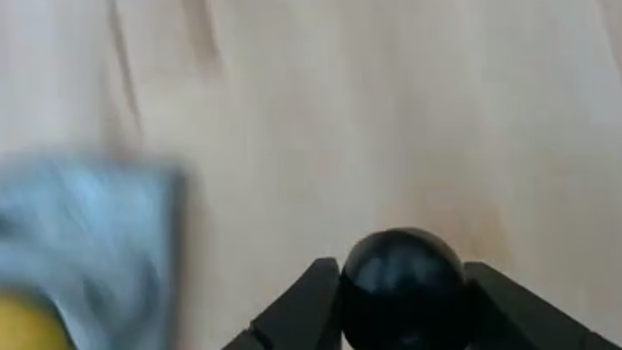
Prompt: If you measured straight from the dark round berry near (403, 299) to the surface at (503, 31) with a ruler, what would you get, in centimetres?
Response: 15.8cm

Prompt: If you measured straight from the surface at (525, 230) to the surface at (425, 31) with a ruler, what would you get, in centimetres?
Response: 9.0cm

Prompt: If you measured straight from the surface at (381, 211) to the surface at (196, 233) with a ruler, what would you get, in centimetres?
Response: 9.1cm

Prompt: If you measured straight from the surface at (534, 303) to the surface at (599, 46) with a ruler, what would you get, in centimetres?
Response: 15.4cm

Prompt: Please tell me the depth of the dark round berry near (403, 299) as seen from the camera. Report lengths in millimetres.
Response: 91mm

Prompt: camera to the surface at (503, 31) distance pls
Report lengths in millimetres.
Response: 213mm

